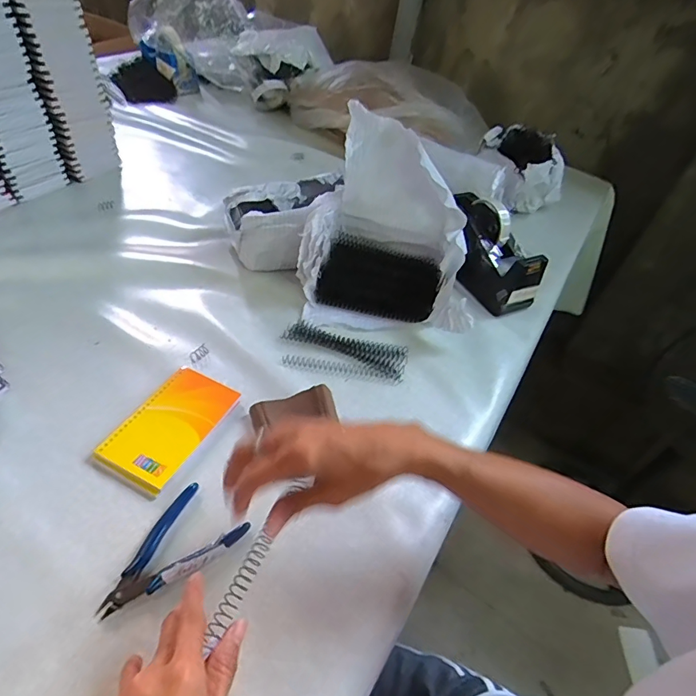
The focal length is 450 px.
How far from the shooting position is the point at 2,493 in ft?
1.349

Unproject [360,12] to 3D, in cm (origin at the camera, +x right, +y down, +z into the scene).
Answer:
(3.8, -98.1, 132.3)

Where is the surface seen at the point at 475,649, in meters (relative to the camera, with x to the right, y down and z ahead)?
(0.327, 0.769, 1.154)

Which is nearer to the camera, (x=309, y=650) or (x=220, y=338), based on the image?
(x=309, y=650)

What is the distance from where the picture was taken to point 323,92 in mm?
984

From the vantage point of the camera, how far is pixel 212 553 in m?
0.388

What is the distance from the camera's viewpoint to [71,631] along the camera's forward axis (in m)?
0.346

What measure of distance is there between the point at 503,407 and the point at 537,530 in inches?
9.17

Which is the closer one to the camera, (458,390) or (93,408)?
(93,408)

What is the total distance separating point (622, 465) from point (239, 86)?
1.602m

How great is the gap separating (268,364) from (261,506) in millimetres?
187

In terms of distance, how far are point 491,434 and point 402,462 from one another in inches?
9.75

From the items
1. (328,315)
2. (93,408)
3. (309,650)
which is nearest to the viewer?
(309,650)

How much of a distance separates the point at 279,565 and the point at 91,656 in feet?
0.484

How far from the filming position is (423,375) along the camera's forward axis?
58.0cm

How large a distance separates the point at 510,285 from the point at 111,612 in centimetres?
59.8

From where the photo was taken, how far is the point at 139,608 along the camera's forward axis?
1.174 ft

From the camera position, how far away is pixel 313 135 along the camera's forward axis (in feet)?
3.536

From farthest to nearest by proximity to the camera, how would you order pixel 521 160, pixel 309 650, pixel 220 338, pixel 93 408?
1. pixel 521 160
2. pixel 220 338
3. pixel 93 408
4. pixel 309 650

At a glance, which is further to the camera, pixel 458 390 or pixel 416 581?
pixel 458 390

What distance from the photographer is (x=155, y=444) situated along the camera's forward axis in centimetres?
44.9

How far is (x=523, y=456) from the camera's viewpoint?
5.489 feet

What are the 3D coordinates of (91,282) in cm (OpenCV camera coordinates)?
(-35.4, -9.1, 62.5)
